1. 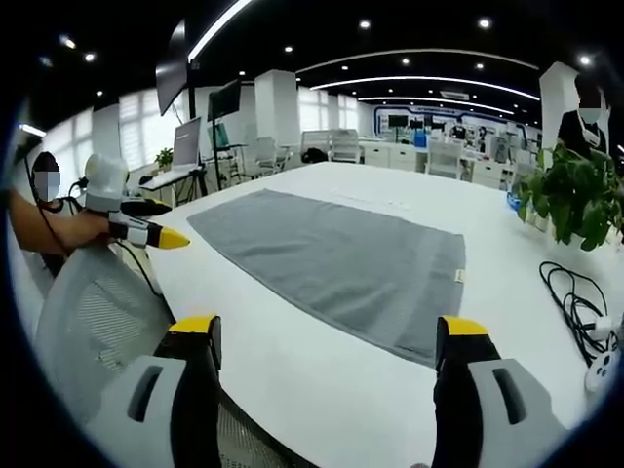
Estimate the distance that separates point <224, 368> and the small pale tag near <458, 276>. 363 mm
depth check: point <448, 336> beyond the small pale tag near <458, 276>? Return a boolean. false
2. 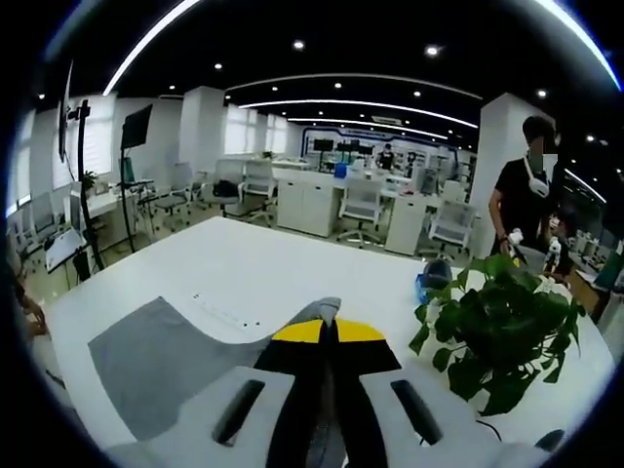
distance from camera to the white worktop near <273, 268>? 735 mm
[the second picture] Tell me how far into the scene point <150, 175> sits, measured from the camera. 3365 mm
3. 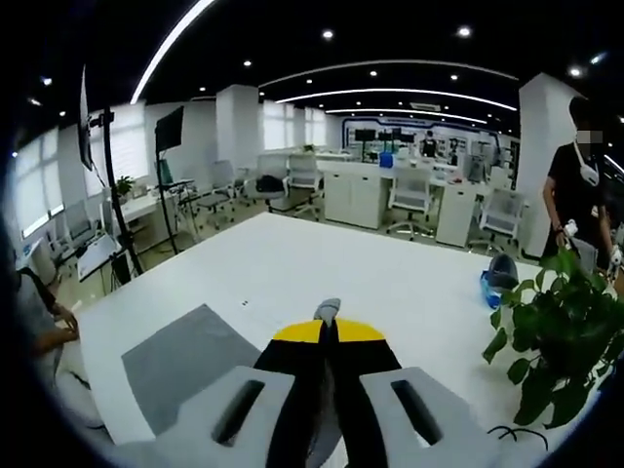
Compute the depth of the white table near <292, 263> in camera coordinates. 715 mm
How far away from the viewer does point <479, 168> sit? 2296 mm
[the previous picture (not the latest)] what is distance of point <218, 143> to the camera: 4033 mm
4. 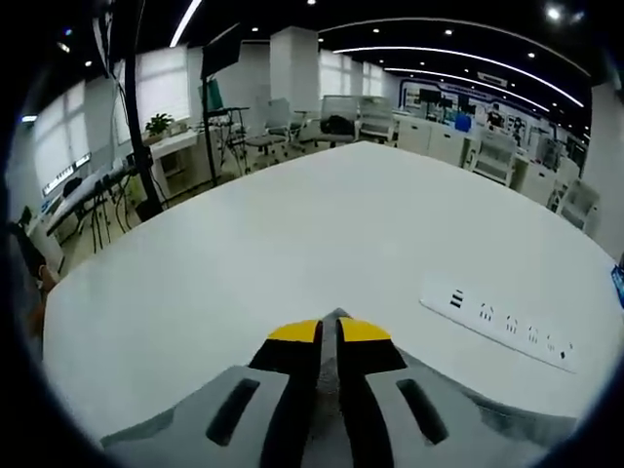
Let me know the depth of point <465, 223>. 308 mm
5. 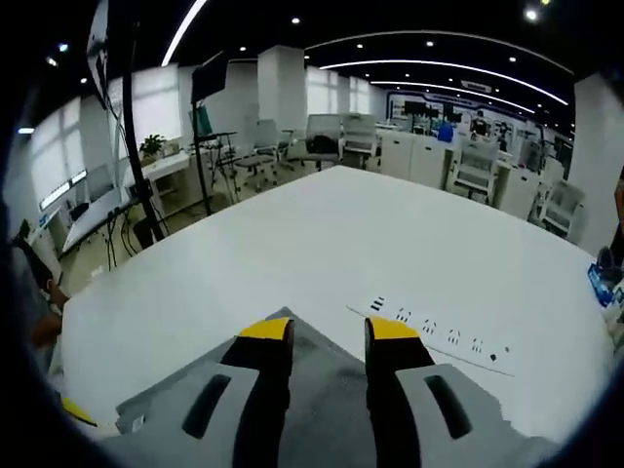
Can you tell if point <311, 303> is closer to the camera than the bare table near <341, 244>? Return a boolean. true
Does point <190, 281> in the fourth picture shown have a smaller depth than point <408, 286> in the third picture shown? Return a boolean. true
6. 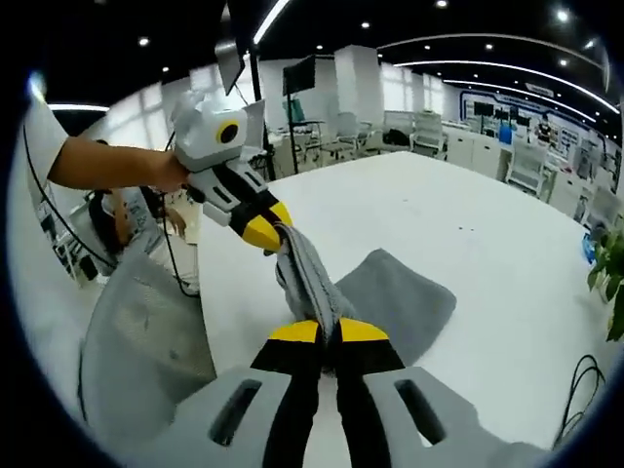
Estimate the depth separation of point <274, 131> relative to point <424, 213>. 2627 mm
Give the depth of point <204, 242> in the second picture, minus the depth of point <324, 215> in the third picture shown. -2344 mm
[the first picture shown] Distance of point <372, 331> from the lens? 218 mm
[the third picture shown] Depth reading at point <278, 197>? 2561 mm
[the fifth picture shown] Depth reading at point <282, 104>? 3446 mm
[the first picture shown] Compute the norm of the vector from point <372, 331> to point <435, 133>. 3563 mm
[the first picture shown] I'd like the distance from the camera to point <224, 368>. 171 mm
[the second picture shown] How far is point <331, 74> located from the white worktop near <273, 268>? 3780 mm
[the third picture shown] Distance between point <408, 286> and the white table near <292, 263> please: 394 mm
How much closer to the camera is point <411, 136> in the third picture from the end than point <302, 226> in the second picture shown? 823 mm
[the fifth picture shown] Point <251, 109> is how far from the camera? 4041 mm
